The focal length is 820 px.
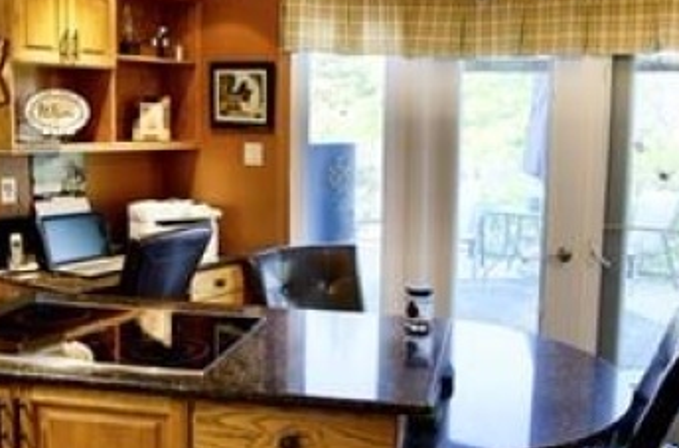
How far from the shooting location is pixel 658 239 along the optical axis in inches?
137

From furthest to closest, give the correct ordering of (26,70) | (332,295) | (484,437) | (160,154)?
(160,154) > (26,70) > (332,295) > (484,437)

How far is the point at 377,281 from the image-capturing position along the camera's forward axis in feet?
13.4

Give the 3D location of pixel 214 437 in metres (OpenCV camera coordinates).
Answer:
(-0.29, 0.49, 1.92)

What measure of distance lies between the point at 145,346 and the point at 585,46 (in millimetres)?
2133

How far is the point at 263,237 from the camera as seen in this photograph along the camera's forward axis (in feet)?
13.9

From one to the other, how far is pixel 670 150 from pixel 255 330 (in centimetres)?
203

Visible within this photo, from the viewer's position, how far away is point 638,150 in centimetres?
345

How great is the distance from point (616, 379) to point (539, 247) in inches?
60.2

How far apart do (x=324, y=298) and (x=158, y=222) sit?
1.27 metres

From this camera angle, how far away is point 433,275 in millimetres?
3951

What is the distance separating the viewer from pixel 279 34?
4.01 metres

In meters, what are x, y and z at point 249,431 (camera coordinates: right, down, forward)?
(-0.20, 0.48, 1.91)

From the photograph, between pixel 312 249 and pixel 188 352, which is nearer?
pixel 188 352

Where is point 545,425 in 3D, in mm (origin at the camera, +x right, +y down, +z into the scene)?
(481, 467, 1897)

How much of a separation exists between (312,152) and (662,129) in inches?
66.6

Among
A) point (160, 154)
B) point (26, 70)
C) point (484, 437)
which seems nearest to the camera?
point (484, 437)

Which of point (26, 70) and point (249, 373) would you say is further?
point (26, 70)

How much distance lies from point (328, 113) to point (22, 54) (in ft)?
4.75

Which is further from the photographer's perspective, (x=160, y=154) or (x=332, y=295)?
(x=160, y=154)

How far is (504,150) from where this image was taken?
146 inches

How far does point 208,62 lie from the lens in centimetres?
430

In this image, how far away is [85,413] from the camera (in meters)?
1.96
